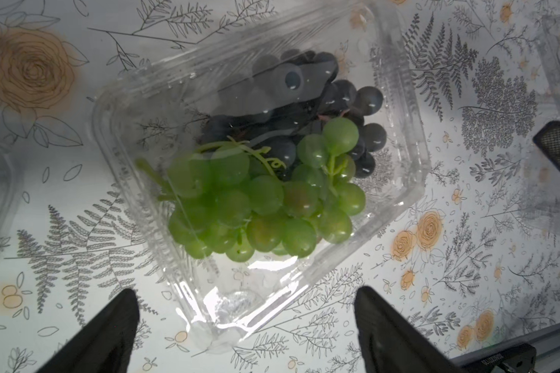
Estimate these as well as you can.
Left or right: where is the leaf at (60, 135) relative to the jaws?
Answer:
Left
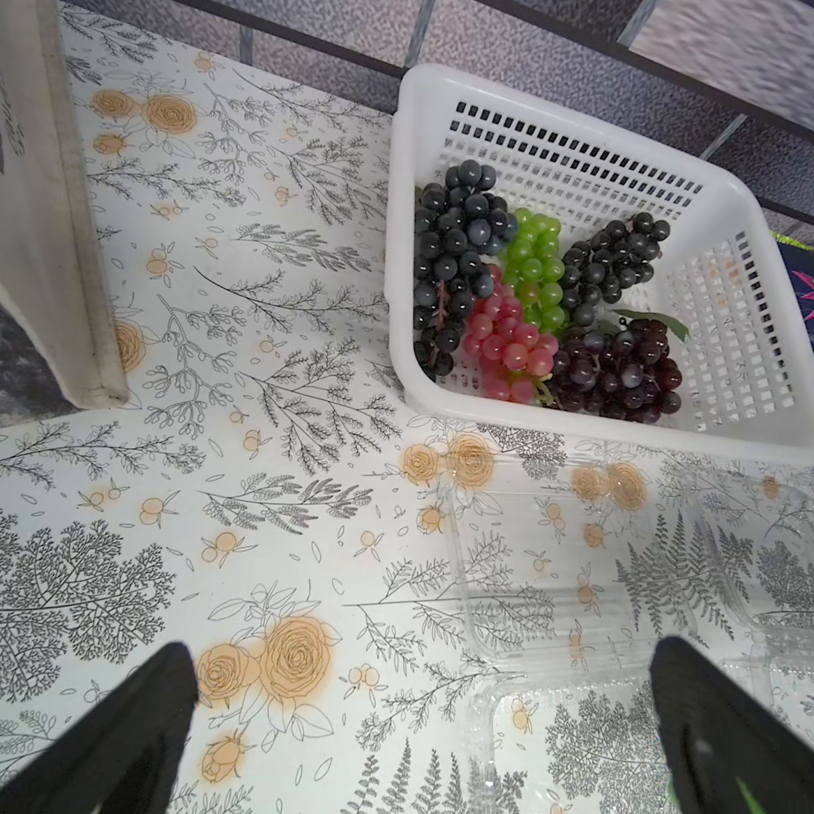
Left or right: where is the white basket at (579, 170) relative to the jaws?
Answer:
Right
